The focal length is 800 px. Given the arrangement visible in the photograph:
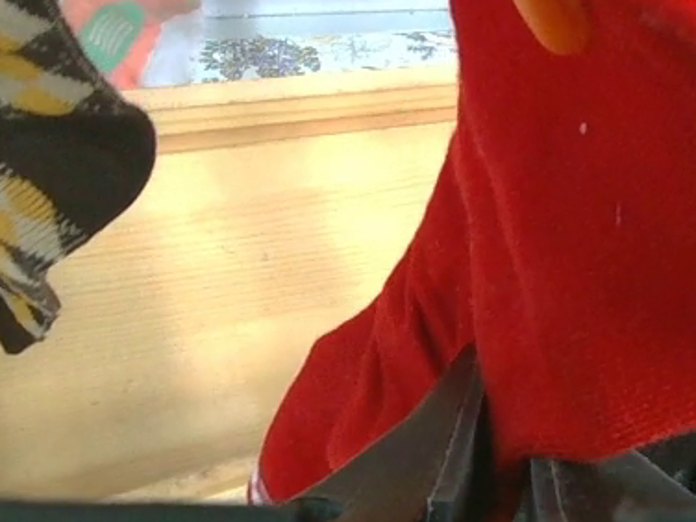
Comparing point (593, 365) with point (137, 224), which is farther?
point (137, 224)

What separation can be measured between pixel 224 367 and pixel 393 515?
0.40 meters

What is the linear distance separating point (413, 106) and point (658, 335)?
479 millimetres

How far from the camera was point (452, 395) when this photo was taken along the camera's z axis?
111mm

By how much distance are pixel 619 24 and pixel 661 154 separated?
0.043 ft

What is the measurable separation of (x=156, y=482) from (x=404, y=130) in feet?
0.90

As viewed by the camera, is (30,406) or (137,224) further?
(137,224)

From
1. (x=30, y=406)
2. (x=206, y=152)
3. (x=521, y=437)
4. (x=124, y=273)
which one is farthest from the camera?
(x=206, y=152)

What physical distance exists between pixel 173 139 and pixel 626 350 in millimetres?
456

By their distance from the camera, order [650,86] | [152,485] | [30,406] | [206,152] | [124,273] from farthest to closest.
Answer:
[206,152] → [124,273] → [30,406] → [152,485] → [650,86]

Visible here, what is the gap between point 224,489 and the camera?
393 mm

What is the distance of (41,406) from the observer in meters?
0.44

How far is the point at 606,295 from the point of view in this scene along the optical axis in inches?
3.27

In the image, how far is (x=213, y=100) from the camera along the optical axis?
49.3cm

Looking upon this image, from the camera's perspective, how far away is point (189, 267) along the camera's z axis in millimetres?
490

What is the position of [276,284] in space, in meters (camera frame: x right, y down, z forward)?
(-0.039, 0.014, 0.494)

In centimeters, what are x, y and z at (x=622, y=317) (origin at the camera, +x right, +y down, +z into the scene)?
(3.0, 0.6, 8.2)

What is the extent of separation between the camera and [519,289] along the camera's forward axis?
0.10 metres

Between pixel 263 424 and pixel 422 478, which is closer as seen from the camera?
pixel 422 478

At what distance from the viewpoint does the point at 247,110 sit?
504 mm

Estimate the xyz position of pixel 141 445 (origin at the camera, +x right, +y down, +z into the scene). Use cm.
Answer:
(-10.3, 9.5, 44.2)

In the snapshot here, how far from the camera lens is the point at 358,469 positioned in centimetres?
8.8
